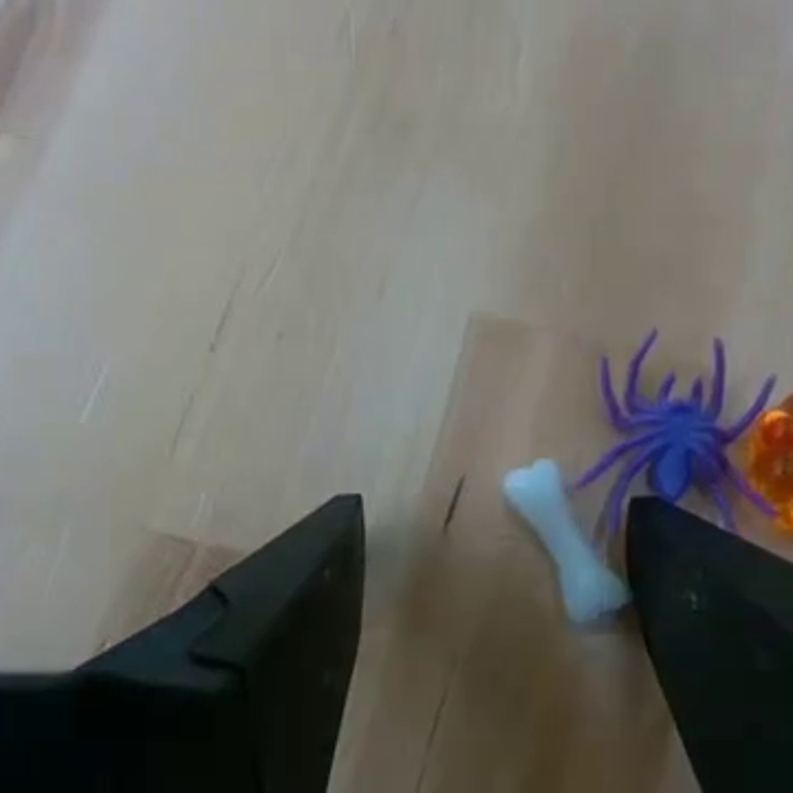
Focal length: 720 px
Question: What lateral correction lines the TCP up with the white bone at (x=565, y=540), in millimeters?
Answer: right: 10 millimetres

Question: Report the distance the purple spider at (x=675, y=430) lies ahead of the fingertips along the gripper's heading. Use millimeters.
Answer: 8 millimetres

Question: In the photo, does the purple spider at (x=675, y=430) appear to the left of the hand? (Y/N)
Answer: N

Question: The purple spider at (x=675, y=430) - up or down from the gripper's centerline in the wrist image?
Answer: up

